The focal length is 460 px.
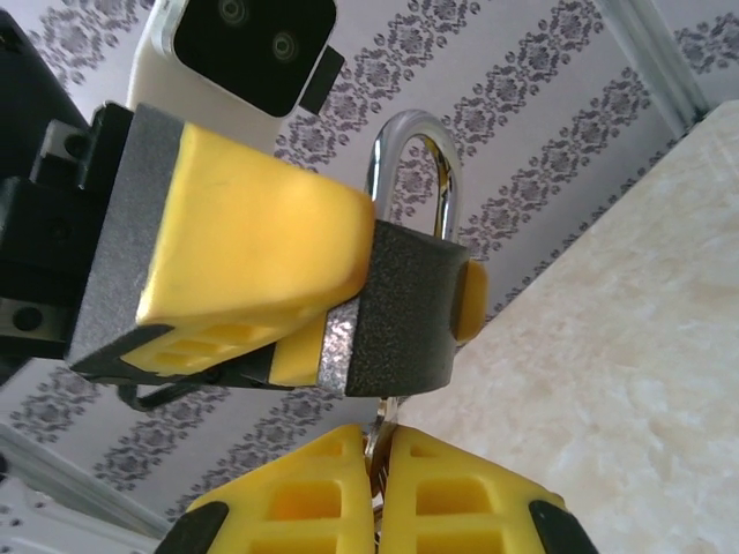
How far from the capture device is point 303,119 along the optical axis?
0.592 meters

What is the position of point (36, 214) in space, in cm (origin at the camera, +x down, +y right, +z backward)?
(-1.6, -7.8, -10.5)

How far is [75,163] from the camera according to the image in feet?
0.381

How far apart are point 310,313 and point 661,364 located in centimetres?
42.4

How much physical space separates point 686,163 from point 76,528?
29.28 inches

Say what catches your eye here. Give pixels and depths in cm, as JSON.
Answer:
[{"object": "thin metal key", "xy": [380, 429], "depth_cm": 8.5}]

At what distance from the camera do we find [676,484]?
1.055 feet

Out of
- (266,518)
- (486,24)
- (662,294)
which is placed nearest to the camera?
(266,518)

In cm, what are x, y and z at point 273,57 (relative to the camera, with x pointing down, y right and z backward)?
(-6.9, -3.0, -13.8)

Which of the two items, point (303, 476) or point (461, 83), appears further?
point (461, 83)

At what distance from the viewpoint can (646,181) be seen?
595 mm

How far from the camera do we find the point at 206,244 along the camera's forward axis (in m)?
0.072

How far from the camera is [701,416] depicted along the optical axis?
0.342 metres

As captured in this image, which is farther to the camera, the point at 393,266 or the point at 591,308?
the point at 591,308

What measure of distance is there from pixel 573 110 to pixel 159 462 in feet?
2.642

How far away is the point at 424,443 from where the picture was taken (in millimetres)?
82

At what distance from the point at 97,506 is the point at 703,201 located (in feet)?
2.908

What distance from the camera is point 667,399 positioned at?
0.369 meters
